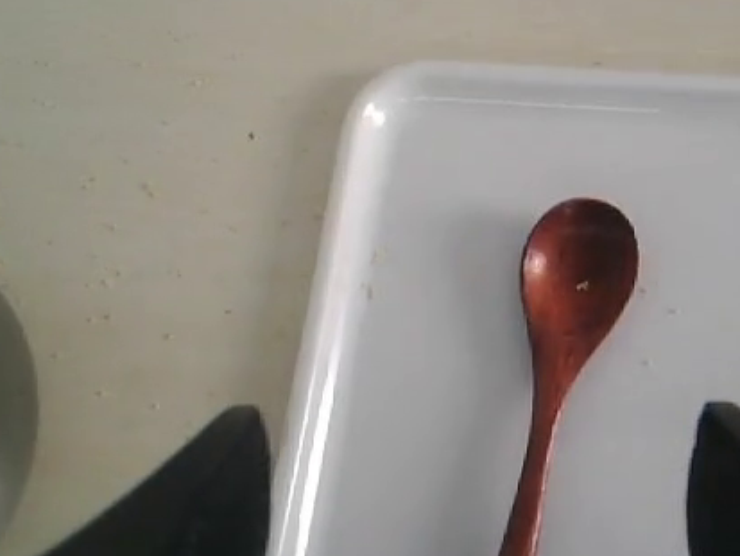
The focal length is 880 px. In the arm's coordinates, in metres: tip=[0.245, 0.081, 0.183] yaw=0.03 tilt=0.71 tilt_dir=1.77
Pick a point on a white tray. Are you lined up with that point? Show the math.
White tray: at (436, 203)
Where the gripper would land if lowered straight down: (553, 525)
Offset right in the image ≈ -0.043 m
Offset up in the image ≈ 0.118 m
Image right, in the arm's axes = (cos(yaw), sin(yaw)) = (cos(0.03), sin(0.03)) = (1.000, 0.030)
Image up, in the arm's axes = (-sin(yaw), cos(yaw)) = (-0.030, 1.000)
Move = offset right · image right + offset up · image up = -0.043 · (1.000, 0.030) + 0.118 · (-0.030, 1.000) = (-0.047, 0.117) m
Goal = tip + move = (0.245, 0.081) + (-0.047, 0.117) = (0.198, 0.198) m
Length of the move = √((-0.047)² + 0.117²) = 0.126 m
Lined up (within 0.02 m)? 0.126 ≥ 0.02, so no
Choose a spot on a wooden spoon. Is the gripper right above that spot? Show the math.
Wooden spoon: at (568, 291)
Where the gripper would land if lowered straight down: (553, 525)
Offset right in the image ≈ 0.007 m
Offset up in the image ≈ 0.079 m
Image right, in the arm's axes = (cos(yaw), sin(yaw)) = (cos(0.03), sin(0.03)) = (1.000, 0.030)
Image up, in the arm's axes = (-sin(yaw), cos(yaw)) = (-0.030, 1.000)
Move = offset right · image right + offset up · image up = 0.007 · (1.000, 0.030) + 0.079 · (-0.030, 1.000) = (0.005, 0.079) m
Goal = tip + move = (0.245, 0.081) + (0.005, 0.079) = (0.250, 0.160) m
Length of the move = √(0.005² + 0.079²) = 0.079 m
Lined up (within 0.02 m)? 0.079 ≥ 0.02, so no
